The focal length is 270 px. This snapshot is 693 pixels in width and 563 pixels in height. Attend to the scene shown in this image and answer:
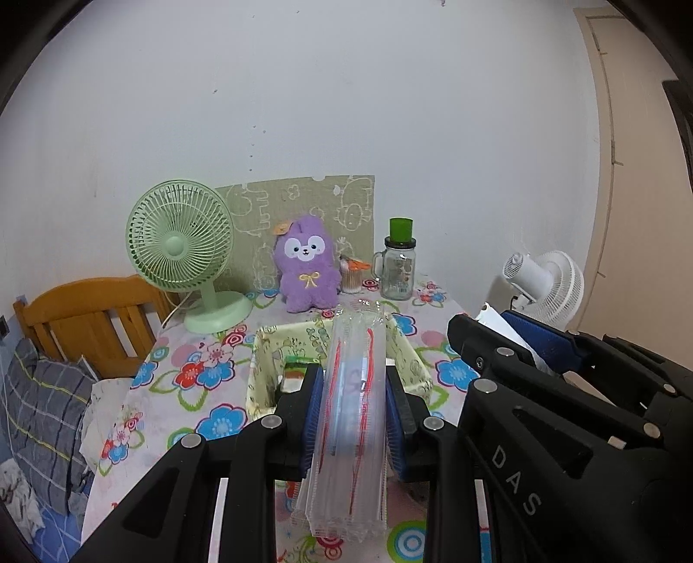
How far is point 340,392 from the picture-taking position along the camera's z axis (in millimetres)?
104

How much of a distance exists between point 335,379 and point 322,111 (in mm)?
634

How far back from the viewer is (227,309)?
561 mm

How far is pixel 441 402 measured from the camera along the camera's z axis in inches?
13.85

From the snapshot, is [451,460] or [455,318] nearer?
[451,460]

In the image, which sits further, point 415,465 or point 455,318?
point 455,318

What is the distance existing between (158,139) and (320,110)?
413 millimetres

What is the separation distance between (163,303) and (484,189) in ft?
3.225

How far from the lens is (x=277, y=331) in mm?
361

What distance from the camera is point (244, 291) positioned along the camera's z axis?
2.252 feet

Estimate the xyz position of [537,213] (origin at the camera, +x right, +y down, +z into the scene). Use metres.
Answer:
(0.684, -0.325, 0.752)

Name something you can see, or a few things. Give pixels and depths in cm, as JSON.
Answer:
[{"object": "yellow fabric box", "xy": [416, 368], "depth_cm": 29.4}, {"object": "patterned board", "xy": [299, 204], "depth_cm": 61.3}]

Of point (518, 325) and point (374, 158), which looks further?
point (374, 158)

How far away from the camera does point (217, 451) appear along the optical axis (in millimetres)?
64

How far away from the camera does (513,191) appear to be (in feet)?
2.289

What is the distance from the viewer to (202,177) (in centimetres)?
52.4

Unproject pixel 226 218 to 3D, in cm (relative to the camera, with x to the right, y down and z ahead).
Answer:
(-21.5, -14.8, 41.6)

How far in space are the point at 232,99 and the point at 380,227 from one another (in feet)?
1.678
